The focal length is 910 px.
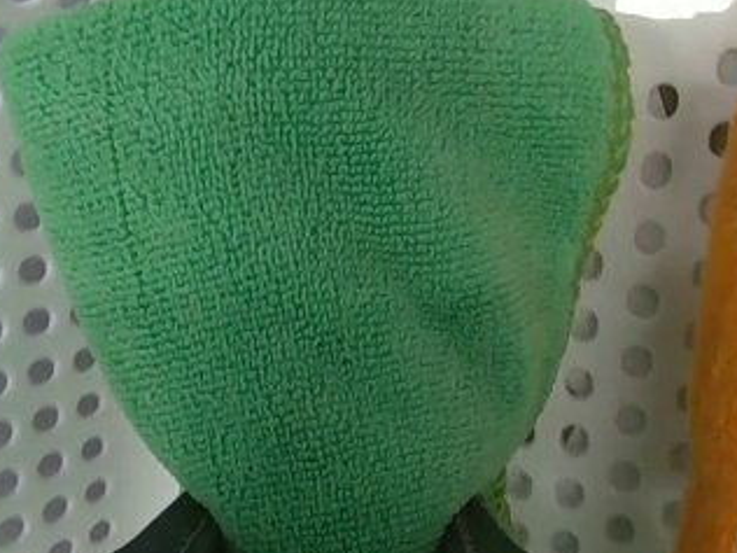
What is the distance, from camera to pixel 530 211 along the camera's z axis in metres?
0.114

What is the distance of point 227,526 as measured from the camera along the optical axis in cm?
10.9

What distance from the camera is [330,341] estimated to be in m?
0.104

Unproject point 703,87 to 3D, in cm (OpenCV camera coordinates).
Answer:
(5.8, -3.3, 15.9)

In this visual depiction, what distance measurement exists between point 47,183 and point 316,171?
0.033 meters

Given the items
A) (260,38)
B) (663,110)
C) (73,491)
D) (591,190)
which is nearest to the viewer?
(260,38)

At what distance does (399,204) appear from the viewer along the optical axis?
0.339 ft

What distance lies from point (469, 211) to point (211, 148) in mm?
30

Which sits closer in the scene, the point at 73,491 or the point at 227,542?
the point at 227,542

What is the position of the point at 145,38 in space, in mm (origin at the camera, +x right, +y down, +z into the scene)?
(-24, -25, 99)

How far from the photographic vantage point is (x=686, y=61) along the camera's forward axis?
0.522 ft

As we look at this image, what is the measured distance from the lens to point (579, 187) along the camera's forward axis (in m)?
0.117

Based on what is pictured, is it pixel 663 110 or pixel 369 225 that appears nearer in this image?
pixel 369 225

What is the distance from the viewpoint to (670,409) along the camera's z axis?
6.95 inches

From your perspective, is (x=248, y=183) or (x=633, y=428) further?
(x=633, y=428)

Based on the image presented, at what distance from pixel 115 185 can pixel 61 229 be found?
0.011 metres

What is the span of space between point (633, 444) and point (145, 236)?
117 millimetres

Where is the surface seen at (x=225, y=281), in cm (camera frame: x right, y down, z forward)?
(-1.6, 0.1, 10.2)

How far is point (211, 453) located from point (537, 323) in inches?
1.76

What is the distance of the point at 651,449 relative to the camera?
179 mm

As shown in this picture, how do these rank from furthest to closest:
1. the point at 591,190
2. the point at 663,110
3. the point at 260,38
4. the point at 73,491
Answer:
the point at 73,491 → the point at 663,110 → the point at 591,190 → the point at 260,38

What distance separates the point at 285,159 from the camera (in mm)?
101

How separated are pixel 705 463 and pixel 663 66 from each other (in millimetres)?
71
